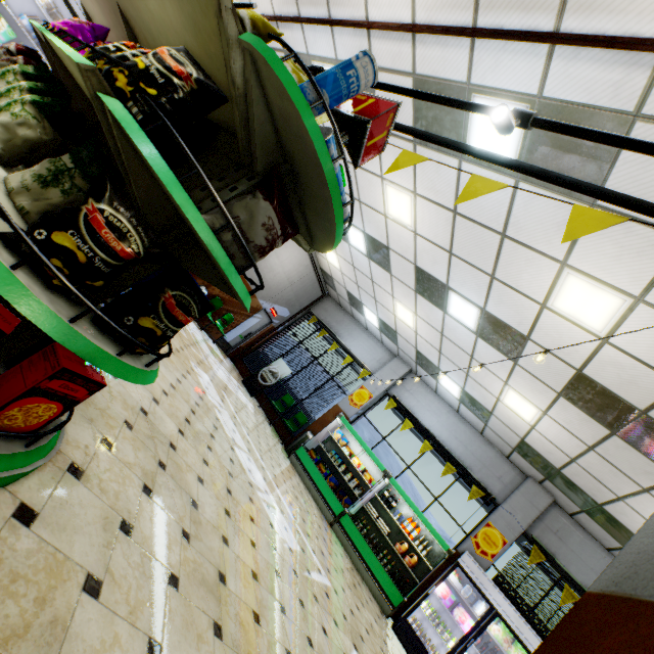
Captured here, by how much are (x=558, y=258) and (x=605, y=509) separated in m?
6.05

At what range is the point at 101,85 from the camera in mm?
1218

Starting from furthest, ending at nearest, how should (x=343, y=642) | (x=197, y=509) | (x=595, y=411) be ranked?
(x=595, y=411)
(x=343, y=642)
(x=197, y=509)

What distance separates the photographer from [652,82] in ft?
8.73

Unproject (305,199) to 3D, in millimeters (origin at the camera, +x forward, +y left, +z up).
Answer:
(1744, 117, 679)

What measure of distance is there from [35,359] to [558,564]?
1088 cm

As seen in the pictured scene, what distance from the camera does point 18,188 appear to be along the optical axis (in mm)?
1400

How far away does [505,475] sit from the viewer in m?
9.11

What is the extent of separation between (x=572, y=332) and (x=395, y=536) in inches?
272

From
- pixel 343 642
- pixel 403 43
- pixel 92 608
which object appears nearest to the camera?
pixel 92 608

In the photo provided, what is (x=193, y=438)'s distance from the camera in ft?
12.6

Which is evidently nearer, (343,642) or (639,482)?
(343,642)

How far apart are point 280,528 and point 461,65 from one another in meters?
6.33

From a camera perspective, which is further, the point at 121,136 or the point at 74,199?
the point at 74,199

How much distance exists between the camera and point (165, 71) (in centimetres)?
135

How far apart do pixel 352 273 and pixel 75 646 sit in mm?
9986

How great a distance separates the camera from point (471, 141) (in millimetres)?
4305

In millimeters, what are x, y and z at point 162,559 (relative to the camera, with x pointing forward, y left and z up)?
(2021, 1014, -1437)

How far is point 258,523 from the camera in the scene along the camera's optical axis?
3910 millimetres

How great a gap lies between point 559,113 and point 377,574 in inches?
359

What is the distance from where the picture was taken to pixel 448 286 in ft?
22.0

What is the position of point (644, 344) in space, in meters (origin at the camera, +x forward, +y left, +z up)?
(4.03, -3.91, -0.22)

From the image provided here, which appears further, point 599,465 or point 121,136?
point 599,465
